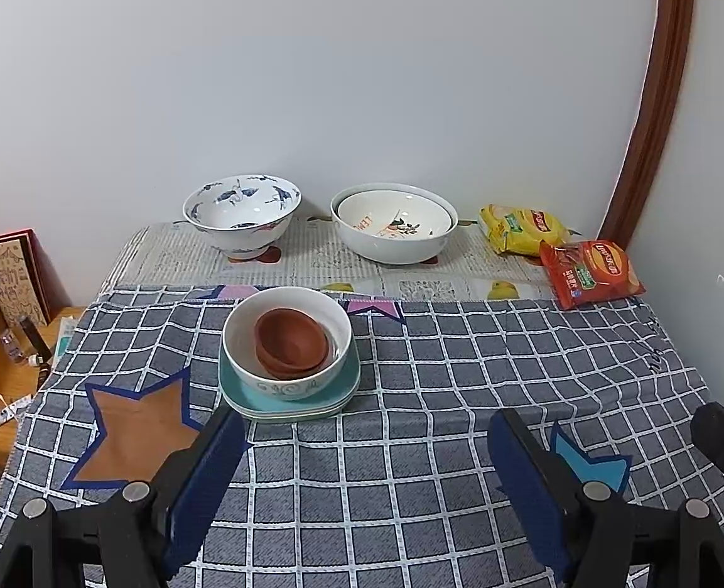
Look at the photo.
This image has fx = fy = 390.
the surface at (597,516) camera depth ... 6.1 centimeters
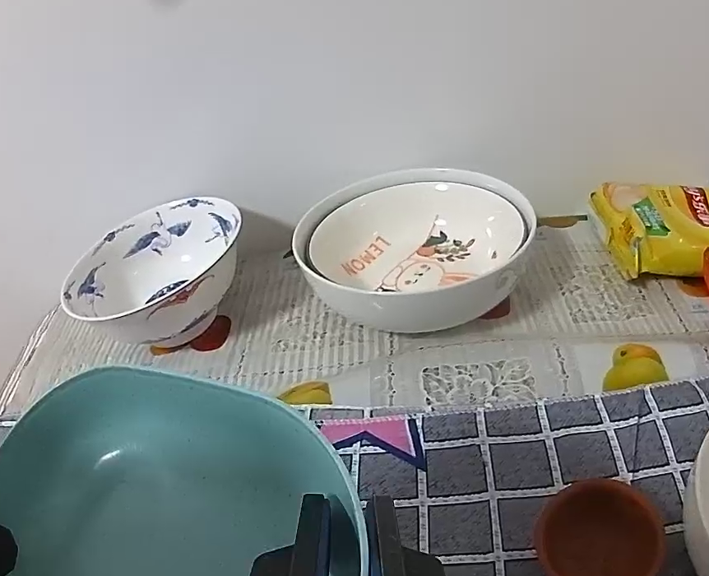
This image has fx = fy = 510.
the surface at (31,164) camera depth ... 47.9 centimeters
